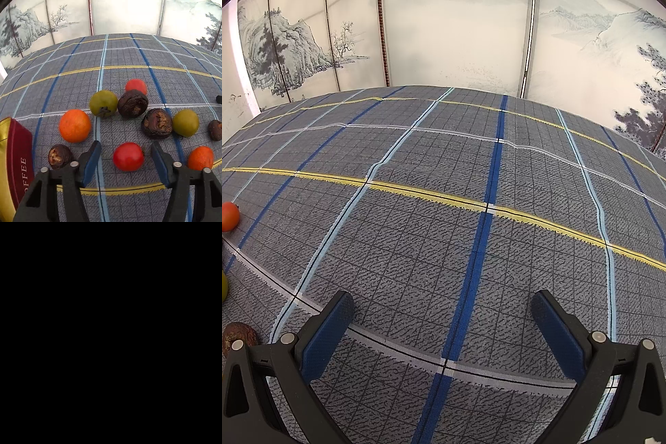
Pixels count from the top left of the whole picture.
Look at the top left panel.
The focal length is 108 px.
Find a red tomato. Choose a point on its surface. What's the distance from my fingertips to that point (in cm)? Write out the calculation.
Where the fingertips would meet: at (125, 143), depth ≈ 13.1 cm
Red tomato: at (128, 156), depth ≈ 9.3 cm
Ahead = object depth − fingertip depth = 9.3 − 13.1 = -3.8 cm
Right of the fingertips ≈ 0.3 cm
Down from the fingertips ≈ 0.3 cm
Straight-line distance = √(ahead² + right² + down²) = √((-3.8)² + 0.3² + 0.3²) = 3.8 cm
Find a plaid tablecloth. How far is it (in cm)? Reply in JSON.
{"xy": [125, 54], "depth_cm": 24.8}
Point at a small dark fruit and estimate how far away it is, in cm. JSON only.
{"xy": [216, 130], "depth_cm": 11.9}
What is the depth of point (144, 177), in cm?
10.4
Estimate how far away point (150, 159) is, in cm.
11.6
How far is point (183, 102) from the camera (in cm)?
16.6
